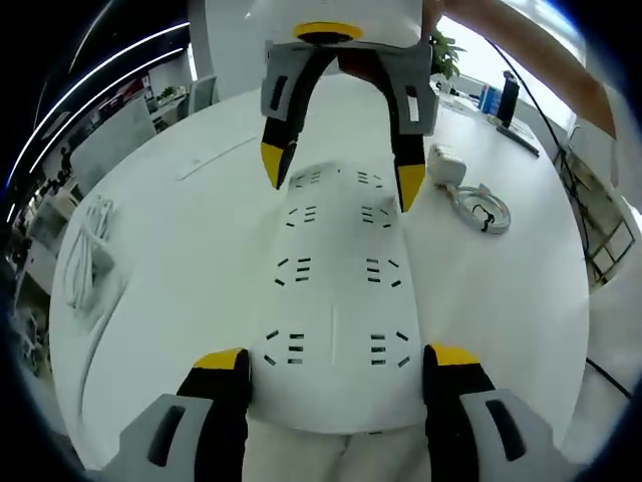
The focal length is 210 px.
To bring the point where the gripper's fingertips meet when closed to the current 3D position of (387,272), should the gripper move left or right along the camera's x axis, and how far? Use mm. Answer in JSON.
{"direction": "right", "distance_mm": 36}

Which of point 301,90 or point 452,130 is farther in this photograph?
point 452,130

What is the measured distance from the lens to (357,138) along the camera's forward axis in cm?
29.2

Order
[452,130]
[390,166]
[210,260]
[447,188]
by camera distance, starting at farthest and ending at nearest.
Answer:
[452,130]
[390,166]
[447,188]
[210,260]

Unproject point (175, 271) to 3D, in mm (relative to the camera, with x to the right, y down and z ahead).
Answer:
(-141, 20, 155)

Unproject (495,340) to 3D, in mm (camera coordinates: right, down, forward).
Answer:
(123, 68, 111)

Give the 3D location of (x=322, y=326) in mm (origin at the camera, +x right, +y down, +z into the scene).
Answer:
(-3, 37, 97)

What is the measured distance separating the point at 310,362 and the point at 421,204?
0.18 meters

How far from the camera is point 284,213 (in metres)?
0.15

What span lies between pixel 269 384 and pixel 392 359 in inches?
2.35

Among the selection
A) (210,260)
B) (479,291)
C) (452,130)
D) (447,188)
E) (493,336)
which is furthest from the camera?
(452,130)

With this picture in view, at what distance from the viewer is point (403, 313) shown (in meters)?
0.10

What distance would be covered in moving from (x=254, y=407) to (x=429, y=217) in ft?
0.66

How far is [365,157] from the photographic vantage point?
25.3 centimetres

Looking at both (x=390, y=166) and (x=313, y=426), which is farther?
(x=390, y=166)

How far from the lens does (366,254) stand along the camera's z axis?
0.12 meters

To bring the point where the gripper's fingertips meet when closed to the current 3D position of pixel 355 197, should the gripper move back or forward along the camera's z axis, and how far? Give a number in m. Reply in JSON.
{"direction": "forward", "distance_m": 0.029}

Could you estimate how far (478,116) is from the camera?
1.541 ft

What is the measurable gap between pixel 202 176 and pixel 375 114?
35.2 centimetres

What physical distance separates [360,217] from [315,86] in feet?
2.48

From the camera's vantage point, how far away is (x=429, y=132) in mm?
111

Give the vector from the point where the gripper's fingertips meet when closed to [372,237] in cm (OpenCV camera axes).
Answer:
(3.0, -5.8, 0.8)

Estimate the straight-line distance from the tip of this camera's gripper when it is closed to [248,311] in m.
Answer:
0.06

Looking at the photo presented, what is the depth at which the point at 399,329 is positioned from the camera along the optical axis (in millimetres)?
98

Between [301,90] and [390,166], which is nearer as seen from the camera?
[301,90]

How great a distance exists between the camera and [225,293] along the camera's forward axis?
0.469 feet

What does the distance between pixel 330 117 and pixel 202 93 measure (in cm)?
136.1
